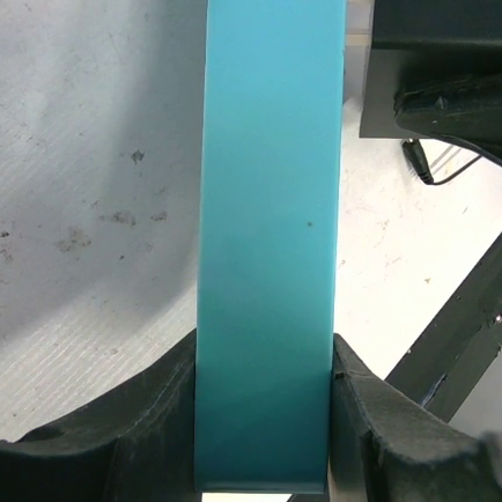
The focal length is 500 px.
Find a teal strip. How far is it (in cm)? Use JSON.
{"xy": [272, 110], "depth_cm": 10.7}
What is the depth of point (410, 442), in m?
0.07
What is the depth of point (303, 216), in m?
0.11
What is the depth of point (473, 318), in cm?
38.5
